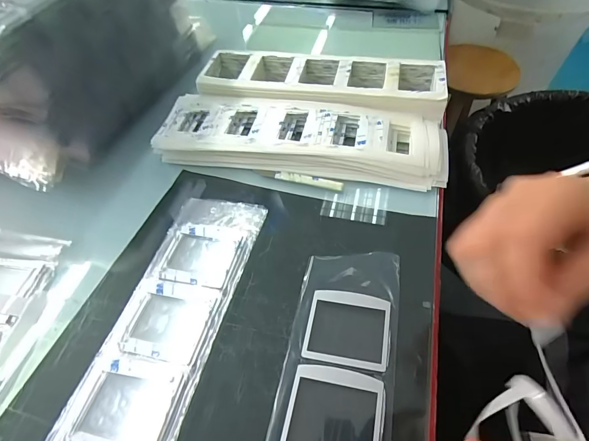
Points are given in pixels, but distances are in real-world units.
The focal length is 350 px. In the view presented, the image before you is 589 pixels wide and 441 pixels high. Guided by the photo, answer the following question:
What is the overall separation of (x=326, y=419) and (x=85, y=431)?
0.171 meters

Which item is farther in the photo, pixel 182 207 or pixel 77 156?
pixel 77 156

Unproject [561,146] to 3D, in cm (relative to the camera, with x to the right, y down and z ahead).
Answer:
(65.4, -18.1, 80.8)

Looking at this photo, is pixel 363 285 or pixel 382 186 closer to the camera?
pixel 363 285

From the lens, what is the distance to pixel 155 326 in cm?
30.3

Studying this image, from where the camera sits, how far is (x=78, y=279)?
346 mm

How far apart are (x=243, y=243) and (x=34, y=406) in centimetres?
19.8

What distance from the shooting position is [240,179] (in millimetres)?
407

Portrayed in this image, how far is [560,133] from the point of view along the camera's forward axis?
791 mm

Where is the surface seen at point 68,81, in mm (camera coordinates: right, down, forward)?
(-243, -150, 399)

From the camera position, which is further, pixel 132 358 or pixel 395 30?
pixel 395 30

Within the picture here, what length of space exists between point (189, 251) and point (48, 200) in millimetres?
186

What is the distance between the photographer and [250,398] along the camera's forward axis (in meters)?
0.265

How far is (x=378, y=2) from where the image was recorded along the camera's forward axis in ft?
2.066

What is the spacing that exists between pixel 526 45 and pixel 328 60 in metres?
1.060

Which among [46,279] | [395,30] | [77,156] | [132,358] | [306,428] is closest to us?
[306,428]

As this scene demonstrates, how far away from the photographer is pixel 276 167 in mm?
400

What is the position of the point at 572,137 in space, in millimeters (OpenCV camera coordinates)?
(674, -201, 797)

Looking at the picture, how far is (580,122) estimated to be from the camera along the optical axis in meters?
0.779

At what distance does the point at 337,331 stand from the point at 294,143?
0.208m

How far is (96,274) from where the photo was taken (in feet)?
1.135

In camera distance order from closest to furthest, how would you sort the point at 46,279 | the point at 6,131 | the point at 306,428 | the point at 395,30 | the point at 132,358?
the point at 306,428 < the point at 132,358 < the point at 46,279 < the point at 6,131 < the point at 395,30

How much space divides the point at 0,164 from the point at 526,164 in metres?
0.985
